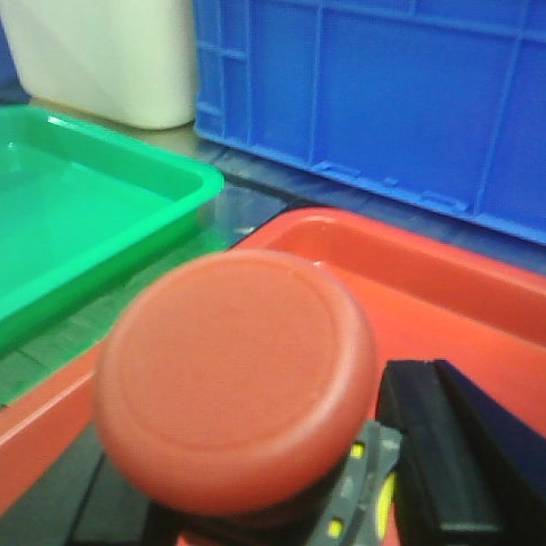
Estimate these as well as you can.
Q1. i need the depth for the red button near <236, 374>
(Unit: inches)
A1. 3 inches.

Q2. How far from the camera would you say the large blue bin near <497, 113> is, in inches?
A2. 14 inches.

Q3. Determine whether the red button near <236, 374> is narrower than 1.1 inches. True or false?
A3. False.

